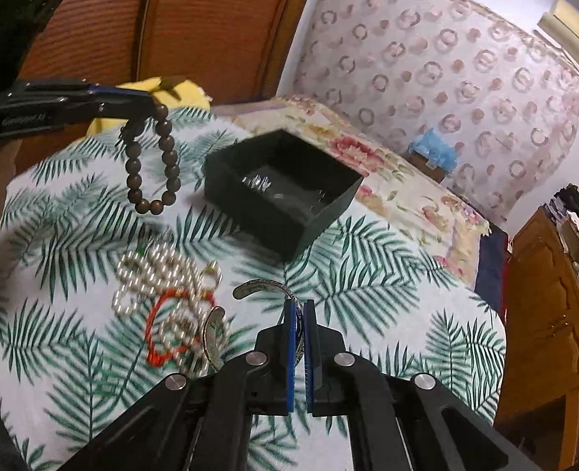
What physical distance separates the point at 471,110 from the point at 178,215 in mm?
2051

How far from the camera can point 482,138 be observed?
1.425 m

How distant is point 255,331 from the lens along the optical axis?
0.636 ft

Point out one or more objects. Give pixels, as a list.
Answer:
- leaf-print cloth (71,222)
- silver bangle (258,286)

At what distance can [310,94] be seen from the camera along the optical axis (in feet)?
6.782

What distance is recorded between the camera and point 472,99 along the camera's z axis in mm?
1330

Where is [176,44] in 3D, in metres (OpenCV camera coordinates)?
(-0.435, -0.727, 0.709)

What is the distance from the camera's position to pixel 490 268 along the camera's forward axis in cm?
83.2

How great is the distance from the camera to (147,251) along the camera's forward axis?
21.4cm

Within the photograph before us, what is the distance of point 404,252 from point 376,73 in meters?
1.952

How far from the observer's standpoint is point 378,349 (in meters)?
0.206

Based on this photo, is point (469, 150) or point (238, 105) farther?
point (469, 150)

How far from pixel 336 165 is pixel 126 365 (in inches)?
11.59

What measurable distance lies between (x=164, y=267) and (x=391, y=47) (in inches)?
83.84

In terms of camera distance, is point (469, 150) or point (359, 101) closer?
point (469, 150)

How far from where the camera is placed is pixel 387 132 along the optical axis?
1.869 m

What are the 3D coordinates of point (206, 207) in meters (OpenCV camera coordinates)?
(-0.091, -0.031, 0.271)

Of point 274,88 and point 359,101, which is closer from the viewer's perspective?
point 359,101
